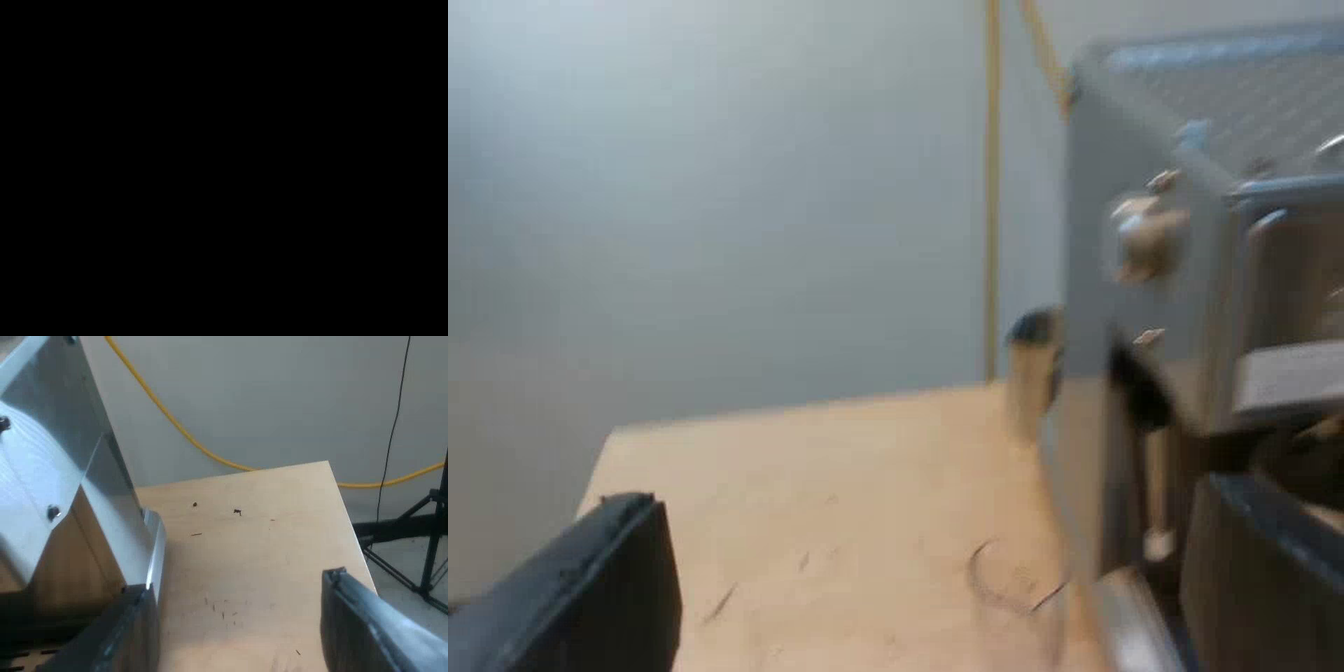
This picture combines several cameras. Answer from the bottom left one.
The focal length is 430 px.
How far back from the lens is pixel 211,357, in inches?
roughly 40 inches
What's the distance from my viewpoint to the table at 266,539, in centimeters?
roughly 60 centimeters
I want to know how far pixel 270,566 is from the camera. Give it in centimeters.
roughly 56 centimeters
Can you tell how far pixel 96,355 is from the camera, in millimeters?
roughly 1007 millimeters
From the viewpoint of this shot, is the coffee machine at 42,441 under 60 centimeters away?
yes
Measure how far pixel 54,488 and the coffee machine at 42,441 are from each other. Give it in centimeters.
roughly 4 centimeters
